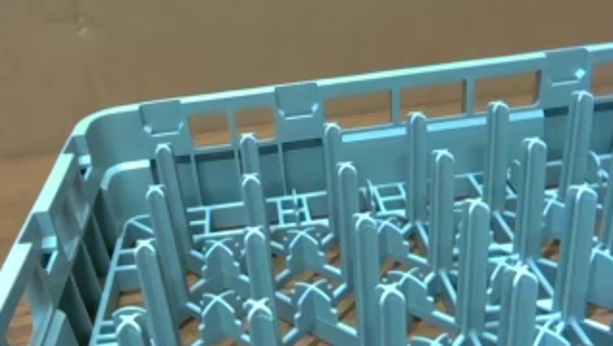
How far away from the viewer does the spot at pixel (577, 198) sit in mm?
About 324 mm
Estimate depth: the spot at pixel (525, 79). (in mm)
About 617 mm
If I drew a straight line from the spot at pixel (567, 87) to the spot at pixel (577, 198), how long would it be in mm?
About 138 mm
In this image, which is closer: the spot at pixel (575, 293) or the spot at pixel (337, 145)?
The spot at pixel (575, 293)
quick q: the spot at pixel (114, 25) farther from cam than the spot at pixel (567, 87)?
Yes
